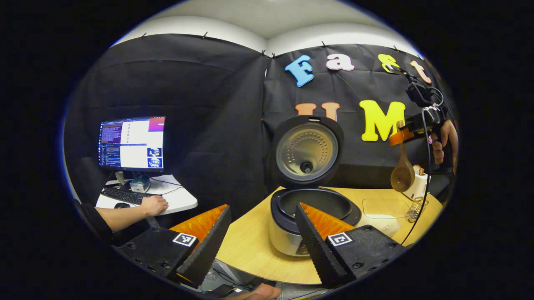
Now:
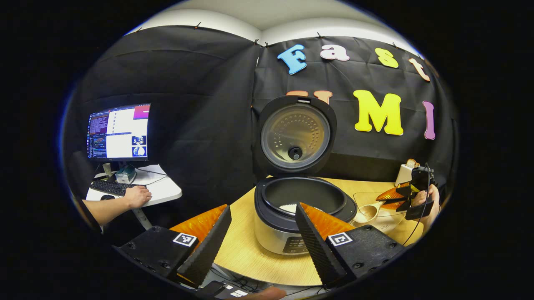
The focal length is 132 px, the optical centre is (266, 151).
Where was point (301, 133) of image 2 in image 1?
[312, 149]
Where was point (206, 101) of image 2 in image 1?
[218, 114]
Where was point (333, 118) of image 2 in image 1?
[341, 134]
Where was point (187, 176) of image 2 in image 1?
[201, 186]
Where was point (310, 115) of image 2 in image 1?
[319, 132]
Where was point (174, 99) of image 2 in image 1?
[187, 112]
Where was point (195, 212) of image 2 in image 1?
hidden
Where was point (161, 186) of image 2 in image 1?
[176, 196]
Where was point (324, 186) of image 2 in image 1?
[332, 195]
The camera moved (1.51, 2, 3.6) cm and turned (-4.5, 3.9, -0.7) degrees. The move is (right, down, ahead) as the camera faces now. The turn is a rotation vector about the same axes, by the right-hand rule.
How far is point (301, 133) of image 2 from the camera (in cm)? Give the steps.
Match in image 1: (312, 149)
Lens distortion: small
With the camera's turn undone = (312, 149) rotated by (4.5, -3.9, 0.7) degrees = (302, 139)
Disparity in y = 139 - 133 = 6 px, too small to triangulate
Estimated depth ≈ 34.7 cm
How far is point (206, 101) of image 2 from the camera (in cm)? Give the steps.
Match in image 1: (218, 114)
Lens distortion: too large to triangulate
Estimated depth ≈ 73.3 cm
